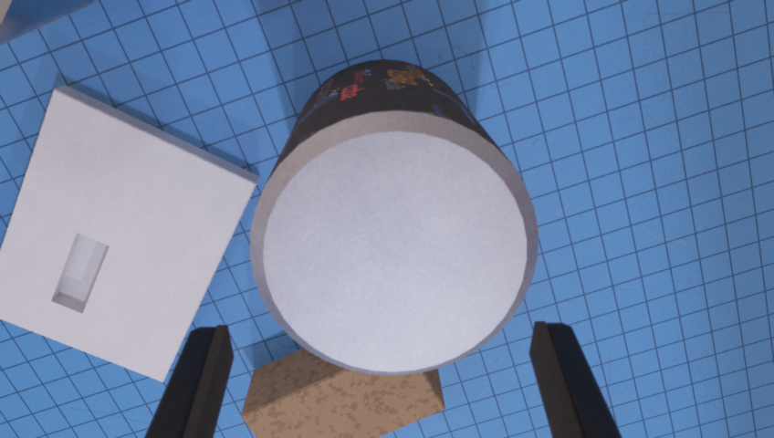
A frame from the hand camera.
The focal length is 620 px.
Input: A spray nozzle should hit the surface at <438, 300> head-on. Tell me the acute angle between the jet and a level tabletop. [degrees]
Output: 90
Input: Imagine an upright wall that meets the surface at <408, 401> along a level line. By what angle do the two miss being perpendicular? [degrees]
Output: 0
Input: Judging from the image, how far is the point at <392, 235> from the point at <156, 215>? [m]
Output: 0.141
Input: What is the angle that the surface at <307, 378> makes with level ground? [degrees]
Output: 90
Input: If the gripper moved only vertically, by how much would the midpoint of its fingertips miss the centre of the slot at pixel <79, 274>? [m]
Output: 0.139
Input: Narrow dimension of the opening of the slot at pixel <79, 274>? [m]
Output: 0.014
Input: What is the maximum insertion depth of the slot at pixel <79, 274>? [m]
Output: 0.006
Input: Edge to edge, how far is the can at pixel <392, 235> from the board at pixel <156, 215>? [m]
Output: 0.016
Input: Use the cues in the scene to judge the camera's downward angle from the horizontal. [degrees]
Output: 69
